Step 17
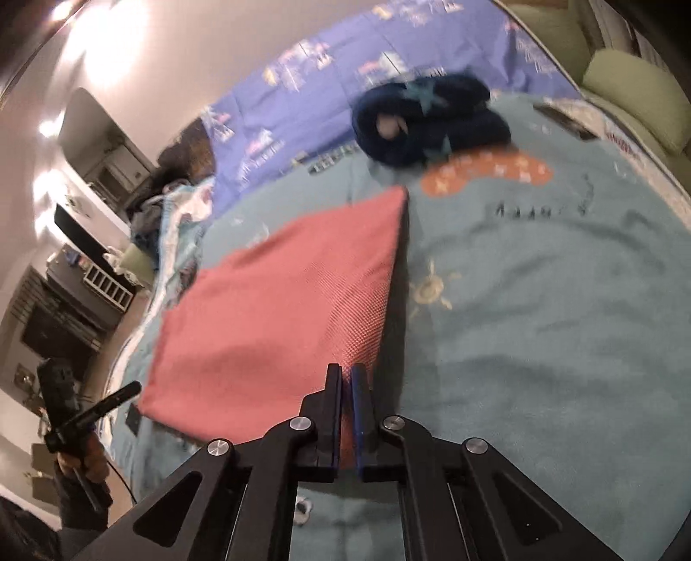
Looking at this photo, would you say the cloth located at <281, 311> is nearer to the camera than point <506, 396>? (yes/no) no
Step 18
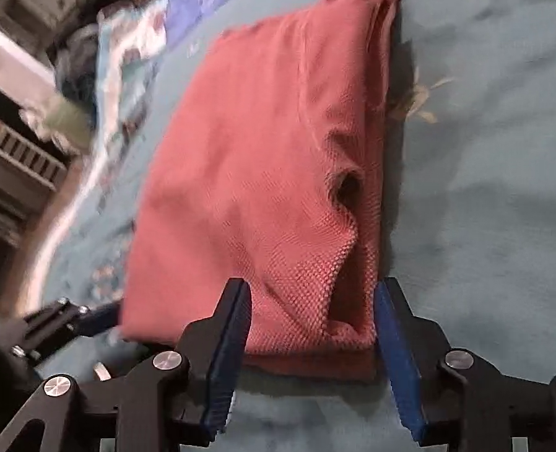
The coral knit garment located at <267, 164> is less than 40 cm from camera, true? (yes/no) yes
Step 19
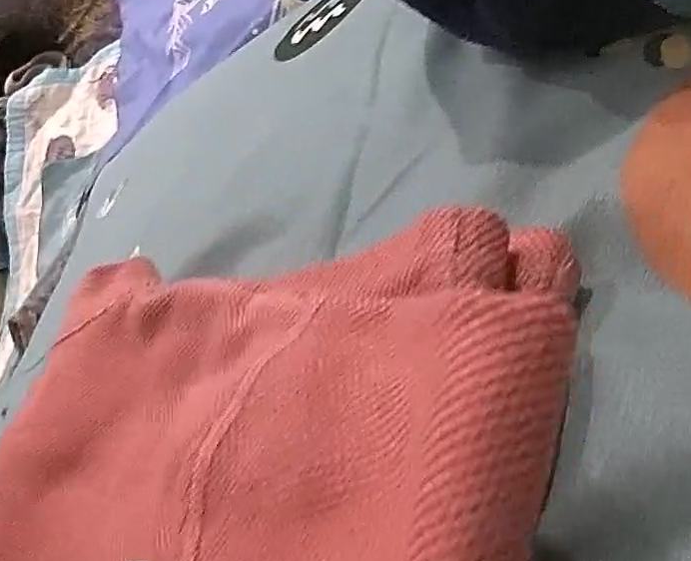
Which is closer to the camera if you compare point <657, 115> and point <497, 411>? Point <497, 411> is nearer the lens.
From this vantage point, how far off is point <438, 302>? Close to 10.0 cm.
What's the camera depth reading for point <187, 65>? I'd estimate 79.9 cm.
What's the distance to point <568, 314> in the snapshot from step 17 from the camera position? Its depth is about 12.2 cm.
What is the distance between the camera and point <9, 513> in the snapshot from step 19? It's 16.1 cm away.
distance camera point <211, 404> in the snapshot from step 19 It's 12.6 cm away.
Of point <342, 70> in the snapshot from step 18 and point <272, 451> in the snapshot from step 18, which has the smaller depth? It's point <272, 451> in the snapshot from step 18.
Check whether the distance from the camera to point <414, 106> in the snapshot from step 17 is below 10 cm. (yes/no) no
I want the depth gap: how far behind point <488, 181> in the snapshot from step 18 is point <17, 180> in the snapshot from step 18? by 356.1 cm
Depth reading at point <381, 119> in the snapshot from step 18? Approximately 17.9 cm.
